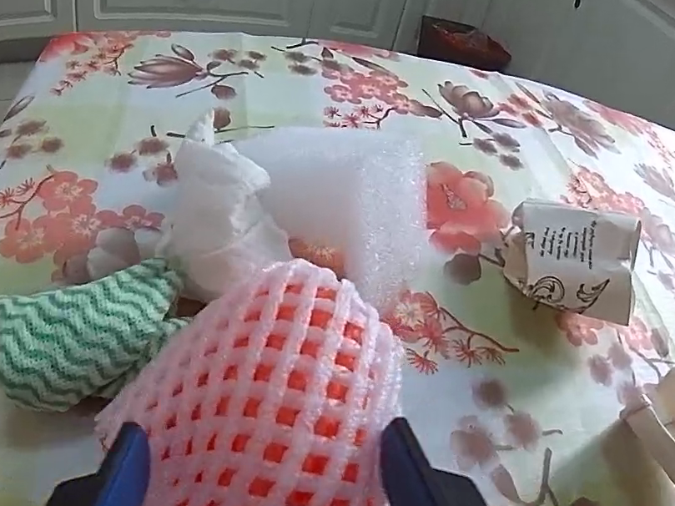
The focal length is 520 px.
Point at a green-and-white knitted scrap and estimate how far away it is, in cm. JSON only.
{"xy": [75, 342], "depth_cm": 14.9}
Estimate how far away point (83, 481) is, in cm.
8.9
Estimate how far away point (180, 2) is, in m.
1.35
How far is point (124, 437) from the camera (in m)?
0.10
